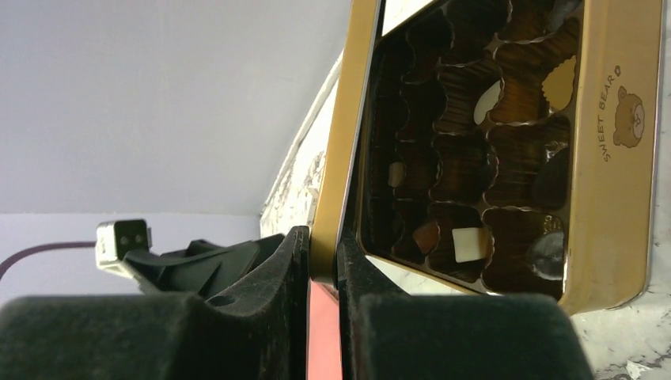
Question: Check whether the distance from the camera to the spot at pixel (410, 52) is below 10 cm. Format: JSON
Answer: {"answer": false}

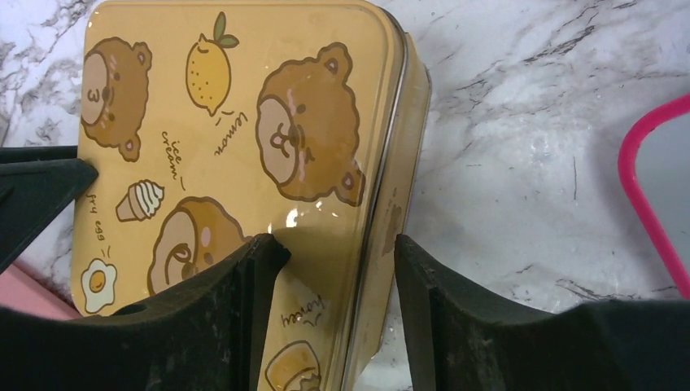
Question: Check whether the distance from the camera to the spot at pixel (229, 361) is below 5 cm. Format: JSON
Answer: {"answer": false}

